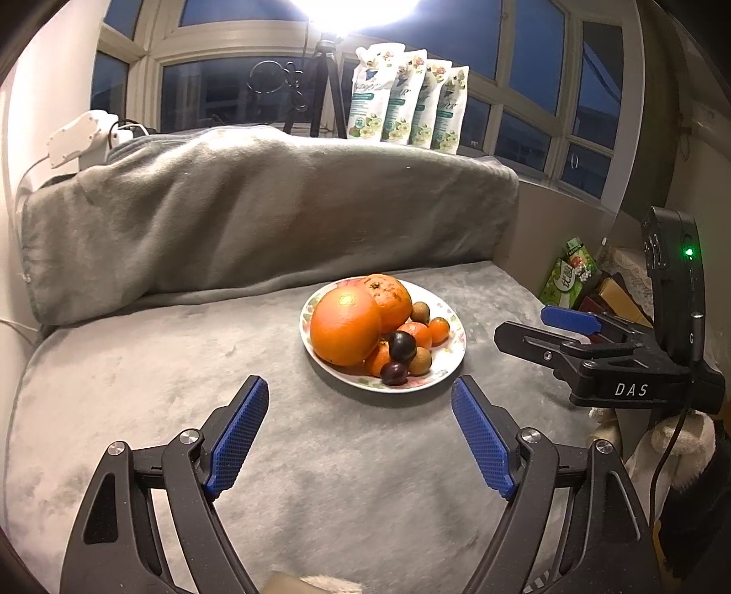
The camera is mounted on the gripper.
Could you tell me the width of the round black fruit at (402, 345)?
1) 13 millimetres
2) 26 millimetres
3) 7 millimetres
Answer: 2)
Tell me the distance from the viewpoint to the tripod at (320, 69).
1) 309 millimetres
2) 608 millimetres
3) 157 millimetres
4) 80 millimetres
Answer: 1)
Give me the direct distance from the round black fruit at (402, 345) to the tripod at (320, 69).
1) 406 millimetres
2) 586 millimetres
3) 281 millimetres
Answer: 1)
